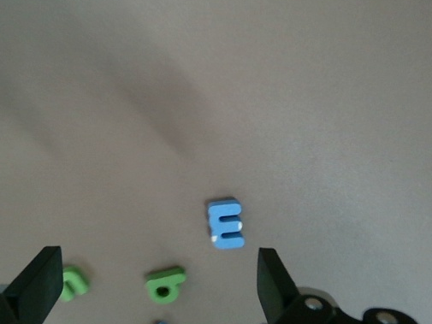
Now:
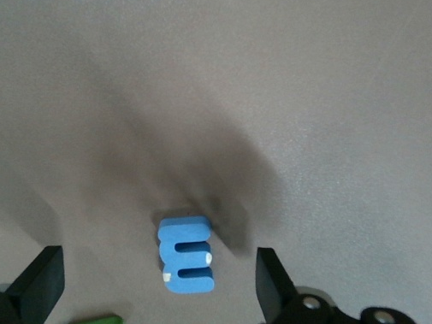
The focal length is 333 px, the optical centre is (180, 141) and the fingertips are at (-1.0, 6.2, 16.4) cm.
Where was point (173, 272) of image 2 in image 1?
[218, 235]
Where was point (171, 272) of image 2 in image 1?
[216, 235]
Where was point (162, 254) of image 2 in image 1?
[211, 224]
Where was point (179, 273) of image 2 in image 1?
[221, 235]
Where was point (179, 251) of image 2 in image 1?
[221, 222]
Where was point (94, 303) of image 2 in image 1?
[165, 258]
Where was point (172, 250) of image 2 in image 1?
[217, 221]
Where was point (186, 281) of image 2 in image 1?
[226, 241]
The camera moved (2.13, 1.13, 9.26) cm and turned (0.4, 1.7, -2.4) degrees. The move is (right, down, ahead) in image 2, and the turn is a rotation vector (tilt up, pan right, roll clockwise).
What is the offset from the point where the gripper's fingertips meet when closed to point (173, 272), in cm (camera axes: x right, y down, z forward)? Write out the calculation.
Same point in image 1: (218, 235)
Lens distortion: small
Corrected for the turn = (218, 235) rotated by (-0.4, -1.7, 2.4) degrees = (204, 239)
Disparity in y = 239 − 272 = -33 px
Pixels from centre = 239 − 141 = 98 px
Depth = (focal length × move down − pixels from centre × move ahead) / disparity = (333 × 1.13 − 98 × 9.26) / (-33) = (376.29 − 907.48) / (-33) = -531.19 / (-33) = 16.1 cm
Right of the camera = (x − centre x) × depth / focal length = (173 − 180) × 16.1 / 333 = -0.3 cm
Down from the camera = (y − centre y) × depth / focal length = (272 − 141) × 16.1 / 333 = 6.3 cm
Offset = (right, down, depth) − fingertips = (-0.3, 6.3, 16.1) − (-1.0, 6.2, 16.4) = (0.7, 0.1, -0.3) cm
Between the fingers? yes
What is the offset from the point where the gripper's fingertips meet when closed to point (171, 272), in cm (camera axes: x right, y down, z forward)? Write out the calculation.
Same point in image 1: (216, 235)
Lens distortion: small
Corrected for the turn = (216, 235) rotated by (-0.4, -1.7, 2.4) degrees = (202, 238)
Disparity in y = 238 − 272 = -34 px
Pixels from centre = 238 − 141 = 97 px
Depth = (focal length × move down − pixels from centre × move ahead) / disparity = (333 × 1.13 − 97 × 9.26) / (-34) = (376.29 − 898.22) / (-34) = -521.93 / (-34) = 15.4 cm
Right of the camera = (x − centre x) × depth / focal length = (171 − 180) × 15.4 / 333 = -0.4 cm
Down from the camera = (y − centre y) × depth / focal length = (272 − 141) × 15.4 / 333 = 6.1 cm
Offset = (right, down, depth) − fingertips = (-0.4, 6.1, 15.4) − (-1.0, 6.2, 16.4) = (0.6, -0.1, -1.0) cm
Between the fingers? yes
